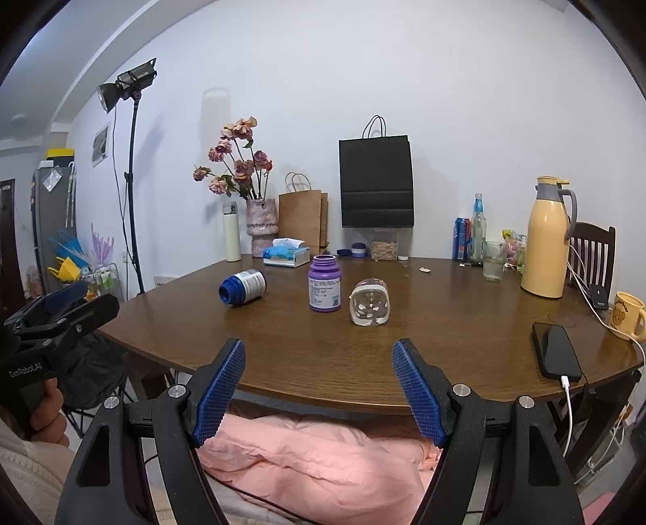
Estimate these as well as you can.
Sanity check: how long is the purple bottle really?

It's 10.6 cm long.

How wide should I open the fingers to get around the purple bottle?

I'd estimate 5.7 cm.

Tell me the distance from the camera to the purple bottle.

44.9 cm, roughly.

